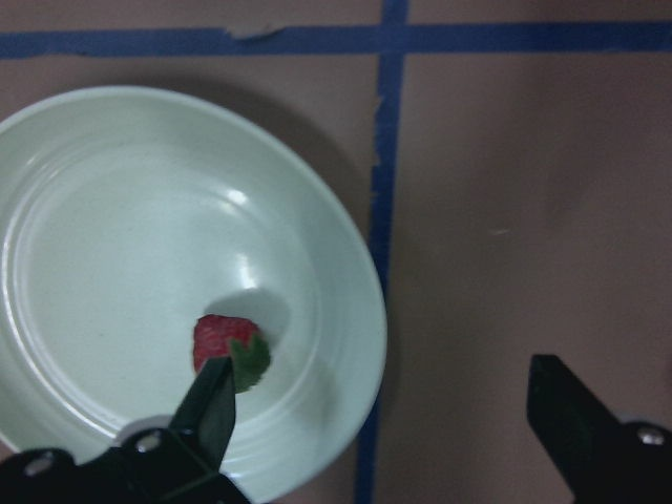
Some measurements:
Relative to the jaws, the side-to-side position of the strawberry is 0.06 metres left.
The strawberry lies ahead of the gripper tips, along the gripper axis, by 0.04 metres.
